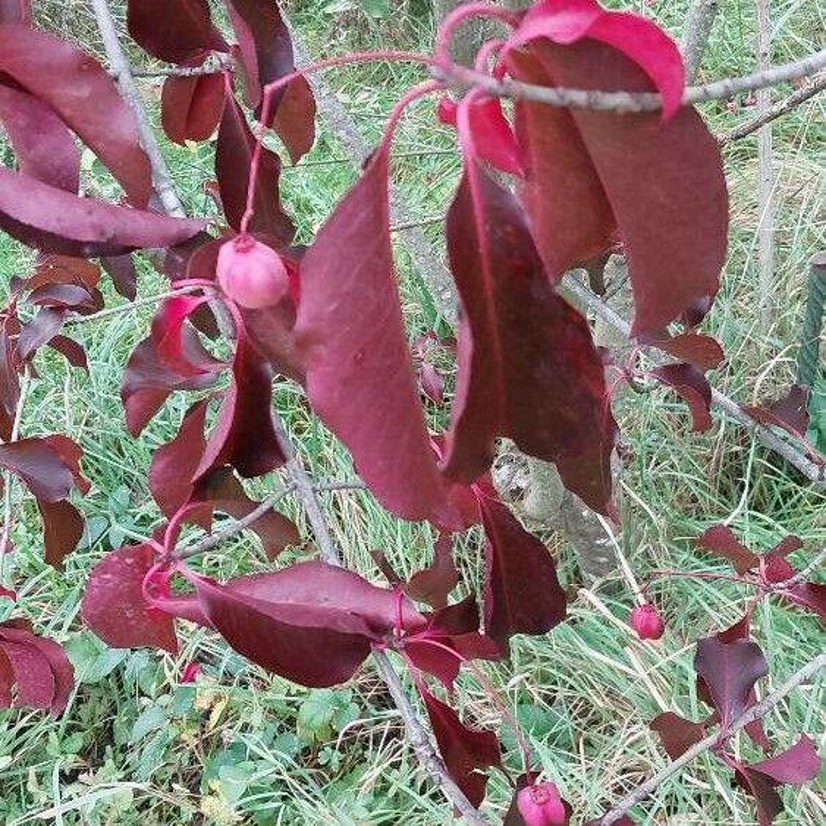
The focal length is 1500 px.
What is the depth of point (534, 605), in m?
0.456
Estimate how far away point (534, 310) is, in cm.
28.6
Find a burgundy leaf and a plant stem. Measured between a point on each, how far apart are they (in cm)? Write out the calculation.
Burgundy leaf: at (366, 352), depth ≈ 28.5 cm
Plant stem: at (712, 741), depth ≈ 52.6 cm
Difference across the image ≈ 17.1 cm
Depth difference = 52.6 - 28.5 = 24.1 cm
Distance = sqrt(difference across the image^2 + depth difference^2) = sqrt(17.1^2 + 24.1^2) = 29.6 cm
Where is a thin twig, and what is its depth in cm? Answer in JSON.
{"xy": [628, 99], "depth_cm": 25.9}
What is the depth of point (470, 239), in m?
0.279
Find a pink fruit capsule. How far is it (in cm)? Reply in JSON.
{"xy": [251, 273], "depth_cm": 31.1}
